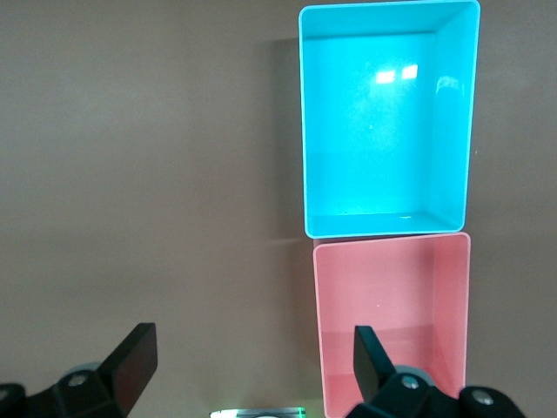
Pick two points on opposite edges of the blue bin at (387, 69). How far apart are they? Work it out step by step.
Actual span ≈ 25.2 cm
Opposite edges: (303, 121), (470, 116)
Span in the image = √((470 − 303)² + (121 − 116)²) = 167 px
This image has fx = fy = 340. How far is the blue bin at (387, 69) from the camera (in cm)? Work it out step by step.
Distance from the camera = focal length × actual span ÷ span in the image = 340 × 25.2 ÷ 167 = 51.3 cm
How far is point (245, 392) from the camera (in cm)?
68.1
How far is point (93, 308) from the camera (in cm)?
64.1
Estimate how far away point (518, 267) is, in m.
0.62
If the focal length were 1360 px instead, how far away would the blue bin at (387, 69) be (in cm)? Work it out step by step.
Distance from the camera = focal length × actual span ÷ span in the image = 1360 × 25.2 ÷ 167 = 205.2 cm
